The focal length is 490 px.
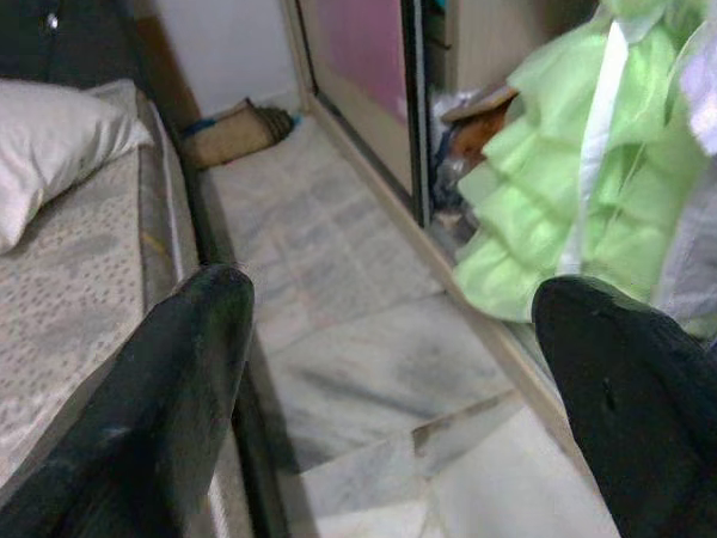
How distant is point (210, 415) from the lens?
0.077 m

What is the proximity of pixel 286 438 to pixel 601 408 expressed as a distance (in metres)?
0.881

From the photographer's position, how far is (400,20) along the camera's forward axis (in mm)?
843

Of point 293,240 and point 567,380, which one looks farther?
point 293,240

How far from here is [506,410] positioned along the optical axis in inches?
34.35

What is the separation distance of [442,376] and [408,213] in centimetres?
41.0

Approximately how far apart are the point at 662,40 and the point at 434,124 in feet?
1.536

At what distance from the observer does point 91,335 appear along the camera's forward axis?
577 millimetres

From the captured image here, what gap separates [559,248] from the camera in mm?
702

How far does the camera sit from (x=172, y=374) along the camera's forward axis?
0.064 m

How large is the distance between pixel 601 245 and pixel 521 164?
161mm

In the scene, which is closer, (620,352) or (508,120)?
(620,352)

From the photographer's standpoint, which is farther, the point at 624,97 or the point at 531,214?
the point at 531,214

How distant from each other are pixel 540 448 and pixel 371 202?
0.771m

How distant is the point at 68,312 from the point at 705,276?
779mm

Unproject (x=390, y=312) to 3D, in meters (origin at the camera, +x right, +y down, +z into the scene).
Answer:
(0.069, 0.097, 1.064)

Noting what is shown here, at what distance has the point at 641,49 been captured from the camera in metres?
0.557

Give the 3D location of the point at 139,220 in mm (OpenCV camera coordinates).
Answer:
(-334, -73, 740)

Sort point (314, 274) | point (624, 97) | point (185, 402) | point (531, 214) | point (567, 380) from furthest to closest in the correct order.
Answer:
point (314, 274) > point (531, 214) > point (624, 97) > point (567, 380) > point (185, 402)

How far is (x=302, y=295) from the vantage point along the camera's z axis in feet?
3.717

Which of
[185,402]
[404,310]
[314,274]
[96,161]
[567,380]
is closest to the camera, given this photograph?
[185,402]

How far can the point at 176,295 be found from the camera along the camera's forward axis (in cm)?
8.2

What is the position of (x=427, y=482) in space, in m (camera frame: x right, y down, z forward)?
(0.115, 0.357, 0.806)
